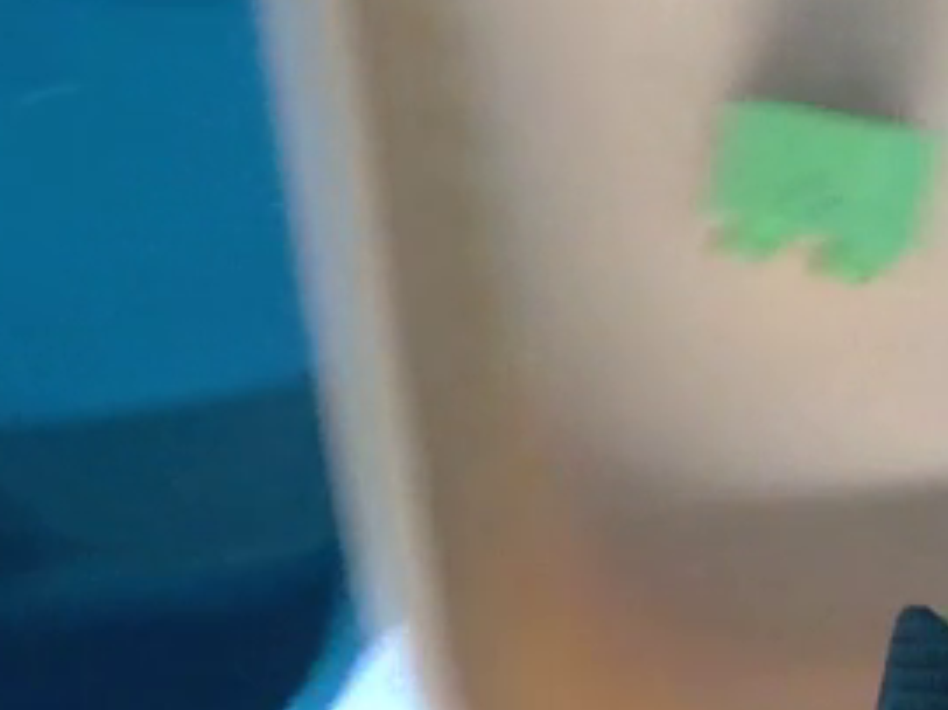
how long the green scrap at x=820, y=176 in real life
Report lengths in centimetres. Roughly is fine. about 3 cm
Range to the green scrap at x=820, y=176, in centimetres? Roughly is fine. about 21 cm
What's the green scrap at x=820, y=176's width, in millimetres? about 20 mm
